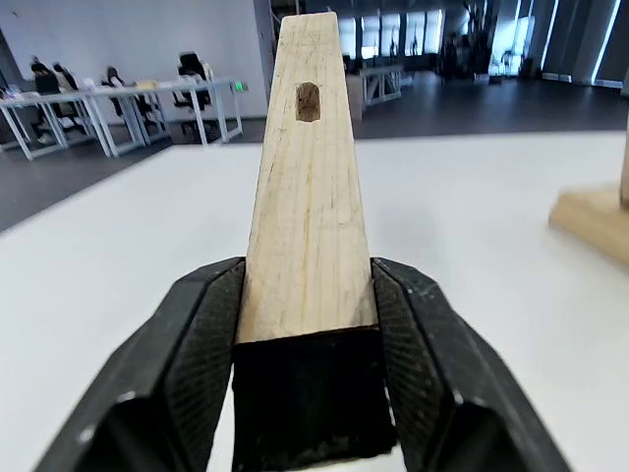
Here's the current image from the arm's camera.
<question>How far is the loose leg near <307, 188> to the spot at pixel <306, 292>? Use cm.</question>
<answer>4.4 cm</answer>
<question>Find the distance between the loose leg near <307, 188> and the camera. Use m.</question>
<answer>0.113 m</answer>
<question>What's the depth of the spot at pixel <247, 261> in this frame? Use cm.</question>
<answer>9.8 cm</answer>
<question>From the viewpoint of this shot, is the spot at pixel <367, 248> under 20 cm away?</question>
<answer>Yes</answer>
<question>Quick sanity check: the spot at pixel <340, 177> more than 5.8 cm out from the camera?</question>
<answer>Yes</answer>
